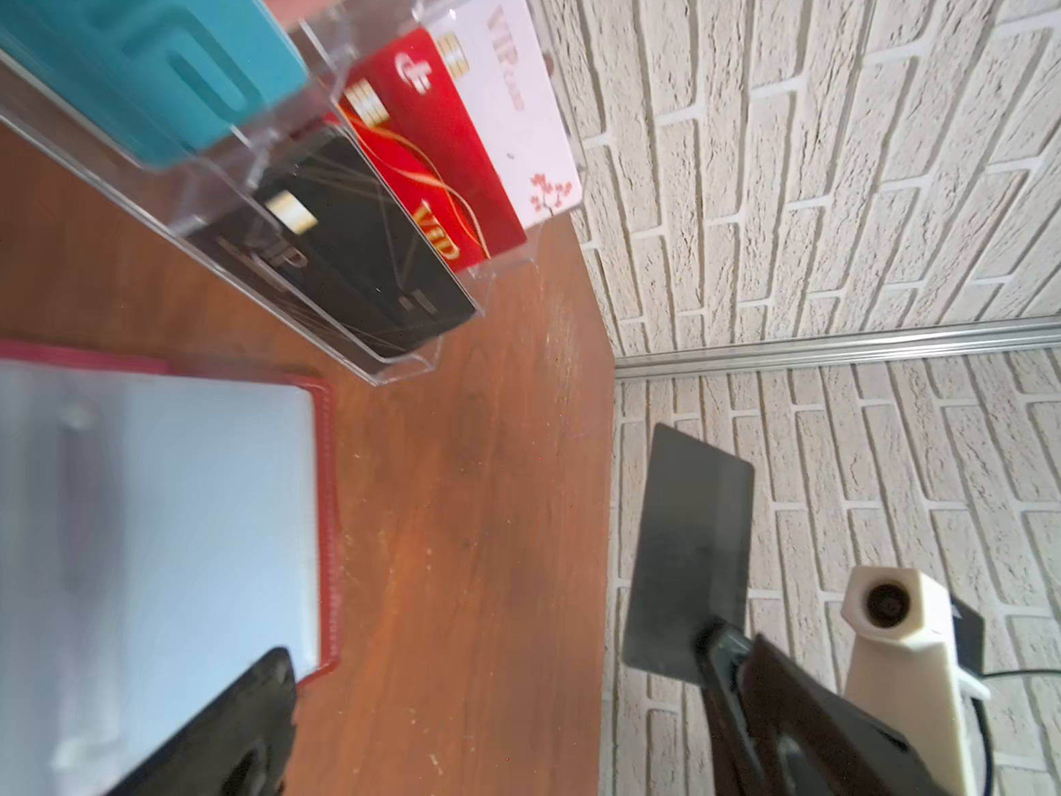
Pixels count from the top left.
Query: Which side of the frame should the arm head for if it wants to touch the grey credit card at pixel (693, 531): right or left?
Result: right
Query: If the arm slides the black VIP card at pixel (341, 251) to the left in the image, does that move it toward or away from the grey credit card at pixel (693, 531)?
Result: away from
